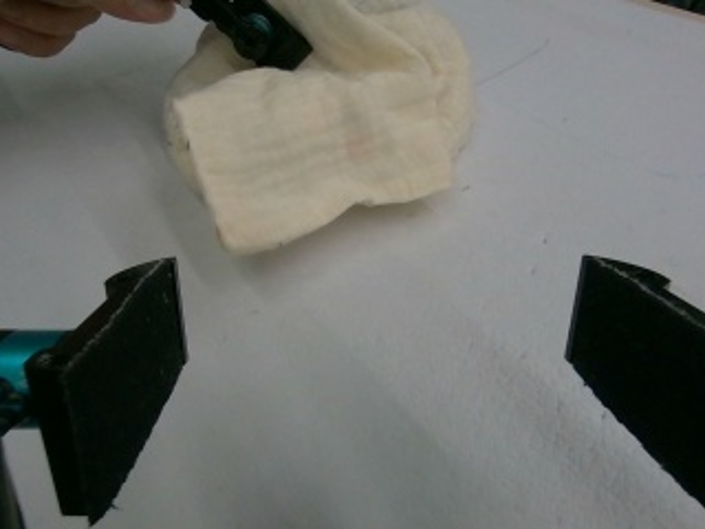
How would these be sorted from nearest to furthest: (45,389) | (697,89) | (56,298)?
(45,389), (56,298), (697,89)

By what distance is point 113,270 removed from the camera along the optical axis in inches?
7.14

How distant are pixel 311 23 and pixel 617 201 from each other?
0.512 feet

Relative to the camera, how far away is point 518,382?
0.512 feet

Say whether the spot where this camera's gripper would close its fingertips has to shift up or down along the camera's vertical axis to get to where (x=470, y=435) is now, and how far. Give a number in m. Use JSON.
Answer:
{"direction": "down", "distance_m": 0.044}

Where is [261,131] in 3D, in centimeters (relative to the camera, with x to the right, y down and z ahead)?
(-3.5, -5.0, 17.9)

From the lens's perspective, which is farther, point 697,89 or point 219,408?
point 697,89

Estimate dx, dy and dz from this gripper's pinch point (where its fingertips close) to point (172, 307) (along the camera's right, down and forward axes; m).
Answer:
(-0.039, 0.002, -0.016)

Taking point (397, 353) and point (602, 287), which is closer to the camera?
point (602, 287)

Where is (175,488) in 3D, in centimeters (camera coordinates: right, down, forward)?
(-4.9, 6.2, 13.0)

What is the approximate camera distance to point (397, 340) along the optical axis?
0.165 metres

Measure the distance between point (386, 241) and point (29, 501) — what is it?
14.5cm

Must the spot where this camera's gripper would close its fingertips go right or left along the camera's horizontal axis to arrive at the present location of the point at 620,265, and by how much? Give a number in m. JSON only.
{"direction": "right", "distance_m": 0.047}

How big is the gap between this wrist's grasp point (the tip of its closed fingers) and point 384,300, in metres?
0.064

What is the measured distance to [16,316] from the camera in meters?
0.166

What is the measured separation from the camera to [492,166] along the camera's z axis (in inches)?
9.19

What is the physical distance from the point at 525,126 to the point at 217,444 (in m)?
0.217

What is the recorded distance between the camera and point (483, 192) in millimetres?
220

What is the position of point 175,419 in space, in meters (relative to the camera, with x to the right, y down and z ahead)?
(-0.054, 0.047, 0.143)

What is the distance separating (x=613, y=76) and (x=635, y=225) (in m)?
0.139

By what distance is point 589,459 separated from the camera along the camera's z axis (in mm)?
141

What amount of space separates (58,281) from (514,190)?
0.640 feet

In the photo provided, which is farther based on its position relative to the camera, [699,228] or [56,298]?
[699,228]

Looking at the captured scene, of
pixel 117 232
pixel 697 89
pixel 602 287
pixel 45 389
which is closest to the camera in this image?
pixel 45 389

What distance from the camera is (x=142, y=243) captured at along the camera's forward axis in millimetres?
191

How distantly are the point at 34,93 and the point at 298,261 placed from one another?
0.686 ft

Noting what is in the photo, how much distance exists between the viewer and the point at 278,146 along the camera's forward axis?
0.180 metres
